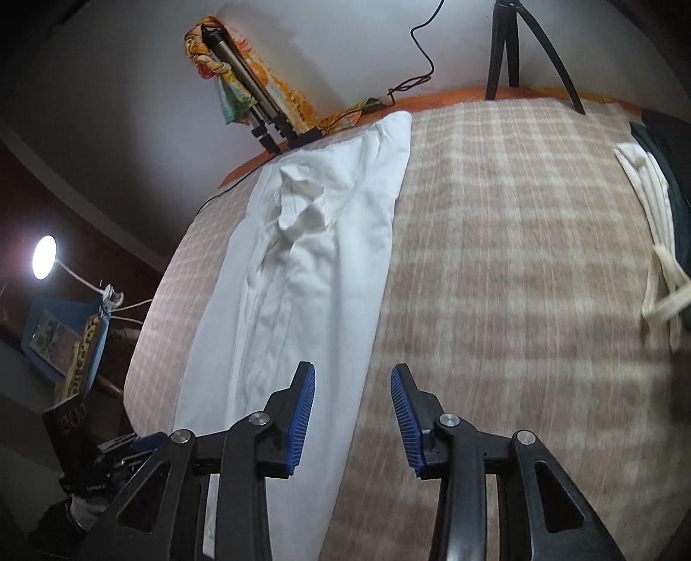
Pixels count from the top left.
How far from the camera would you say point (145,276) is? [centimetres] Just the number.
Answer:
131.8
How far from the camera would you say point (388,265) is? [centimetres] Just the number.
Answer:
19.1
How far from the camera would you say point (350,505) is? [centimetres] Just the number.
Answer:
12.6
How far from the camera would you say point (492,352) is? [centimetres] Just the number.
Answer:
13.3
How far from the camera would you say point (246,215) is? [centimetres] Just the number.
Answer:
33.9
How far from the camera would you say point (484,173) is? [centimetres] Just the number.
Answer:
19.3
